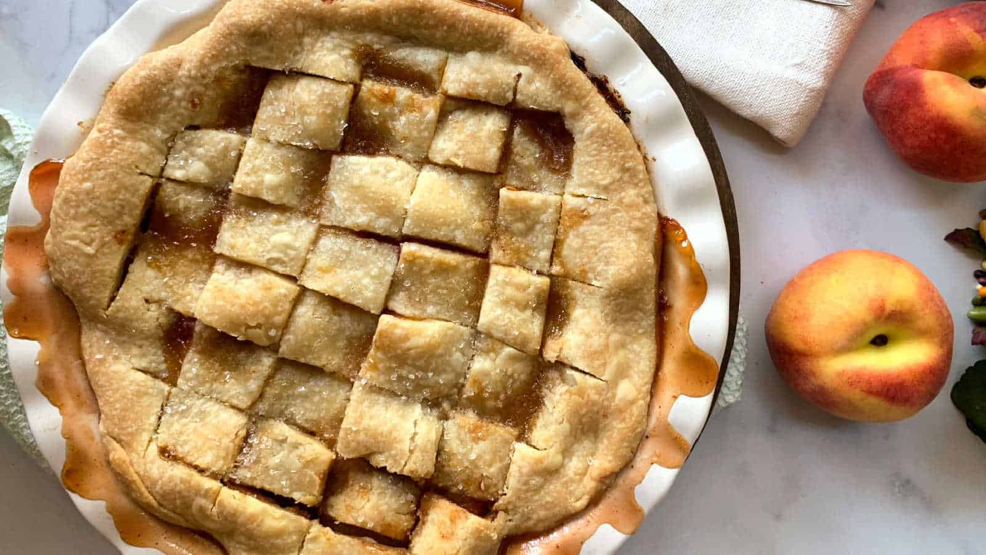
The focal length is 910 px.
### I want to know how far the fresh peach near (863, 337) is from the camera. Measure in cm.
35.2 cm

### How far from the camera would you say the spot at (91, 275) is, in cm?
30.9 cm

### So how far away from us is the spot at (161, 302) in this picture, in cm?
31.5 cm

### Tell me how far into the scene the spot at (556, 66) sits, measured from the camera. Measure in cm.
32.0 cm

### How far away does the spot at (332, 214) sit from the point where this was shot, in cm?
32.0 cm

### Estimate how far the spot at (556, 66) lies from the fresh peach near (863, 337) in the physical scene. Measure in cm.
15.8 cm

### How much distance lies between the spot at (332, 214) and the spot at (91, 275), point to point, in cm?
8.4 cm

